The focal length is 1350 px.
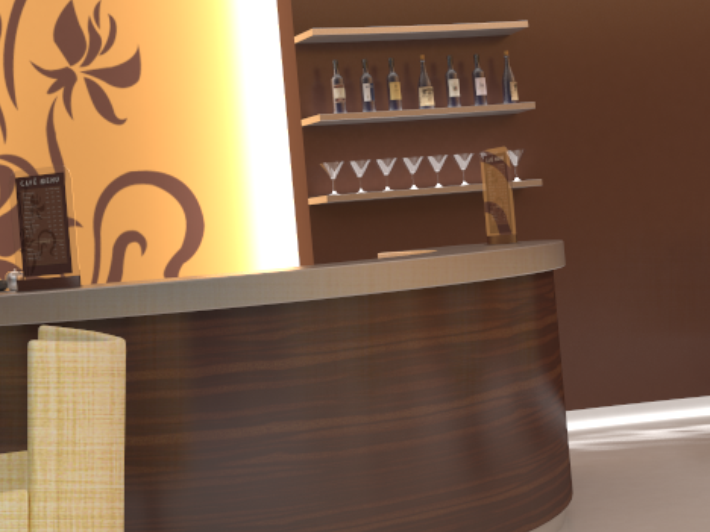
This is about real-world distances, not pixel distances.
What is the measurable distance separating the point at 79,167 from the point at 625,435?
3280mm

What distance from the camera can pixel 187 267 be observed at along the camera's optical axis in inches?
300

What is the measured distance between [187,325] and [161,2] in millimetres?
3763

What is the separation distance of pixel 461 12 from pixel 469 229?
3.97 ft

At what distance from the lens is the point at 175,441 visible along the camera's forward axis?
425 cm

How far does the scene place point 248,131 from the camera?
784 centimetres

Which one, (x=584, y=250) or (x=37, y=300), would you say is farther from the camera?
(x=584, y=250)

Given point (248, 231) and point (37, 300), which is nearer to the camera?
point (37, 300)

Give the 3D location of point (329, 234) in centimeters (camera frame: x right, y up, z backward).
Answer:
(-14, 17, -722)

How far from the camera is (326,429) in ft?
14.2

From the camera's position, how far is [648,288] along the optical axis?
25.5ft

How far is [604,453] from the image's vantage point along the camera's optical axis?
6.78 metres

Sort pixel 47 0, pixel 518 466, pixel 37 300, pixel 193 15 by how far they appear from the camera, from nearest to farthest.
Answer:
pixel 37 300, pixel 518 466, pixel 47 0, pixel 193 15

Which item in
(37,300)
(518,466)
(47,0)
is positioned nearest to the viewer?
(37,300)

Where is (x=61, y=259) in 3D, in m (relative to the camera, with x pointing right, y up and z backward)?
(-0.99, 0.02, -4.51)

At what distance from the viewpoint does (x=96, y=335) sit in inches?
141

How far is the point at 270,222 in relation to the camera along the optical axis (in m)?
7.91

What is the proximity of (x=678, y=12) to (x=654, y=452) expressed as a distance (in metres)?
2.62

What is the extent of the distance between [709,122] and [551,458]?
3.40 metres

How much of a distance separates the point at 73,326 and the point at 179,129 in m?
3.46

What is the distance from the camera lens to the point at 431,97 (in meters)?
7.28

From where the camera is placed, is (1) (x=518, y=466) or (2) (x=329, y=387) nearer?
(2) (x=329, y=387)

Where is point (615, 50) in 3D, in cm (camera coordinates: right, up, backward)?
(148, 123, -772)
